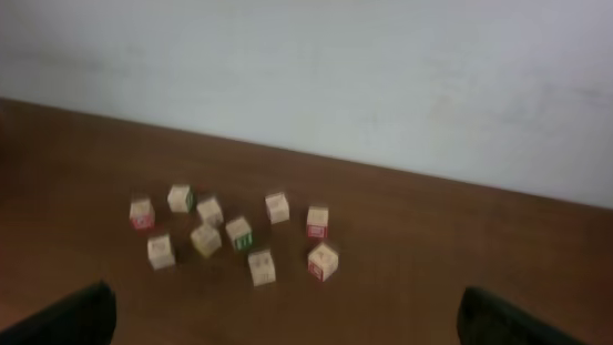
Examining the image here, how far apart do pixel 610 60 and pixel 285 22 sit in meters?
0.43

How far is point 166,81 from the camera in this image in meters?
0.69

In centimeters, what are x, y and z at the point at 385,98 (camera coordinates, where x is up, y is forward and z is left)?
(12.0, 58.9, -12.7)

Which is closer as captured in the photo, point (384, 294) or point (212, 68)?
point (384, 294)

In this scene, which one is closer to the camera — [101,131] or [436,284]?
[436,284]

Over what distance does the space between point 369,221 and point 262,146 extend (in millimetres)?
269

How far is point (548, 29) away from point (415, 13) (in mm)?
162

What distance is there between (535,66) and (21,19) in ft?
3.05

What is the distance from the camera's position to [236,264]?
1.677 feet

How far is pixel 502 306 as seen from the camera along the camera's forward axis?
0.08 metres

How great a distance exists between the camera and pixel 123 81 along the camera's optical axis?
725mm

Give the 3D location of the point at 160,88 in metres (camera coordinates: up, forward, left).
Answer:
(0.171, 0.709, 0.296)

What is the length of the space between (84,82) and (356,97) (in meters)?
0.60

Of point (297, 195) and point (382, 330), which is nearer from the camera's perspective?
point (382, 330)

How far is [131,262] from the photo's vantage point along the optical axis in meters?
0.51

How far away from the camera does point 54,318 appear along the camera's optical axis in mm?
68

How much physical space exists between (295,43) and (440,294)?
16.60 inches

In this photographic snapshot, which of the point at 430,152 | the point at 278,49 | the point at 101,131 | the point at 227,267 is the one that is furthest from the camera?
the point at 101,131

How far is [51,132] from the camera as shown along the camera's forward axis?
29.85 inches

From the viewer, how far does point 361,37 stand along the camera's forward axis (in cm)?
53.4

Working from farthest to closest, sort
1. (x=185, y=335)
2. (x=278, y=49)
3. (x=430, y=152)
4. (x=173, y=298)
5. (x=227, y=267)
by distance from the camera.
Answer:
(x=430, y=152)
(x=278, y=49)
(x=227, y=267)
(x=173, y=298)
(x=185, y=335)

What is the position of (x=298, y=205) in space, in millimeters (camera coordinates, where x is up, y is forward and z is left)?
(-55, 597, 13)

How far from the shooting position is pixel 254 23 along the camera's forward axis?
1.858 feet
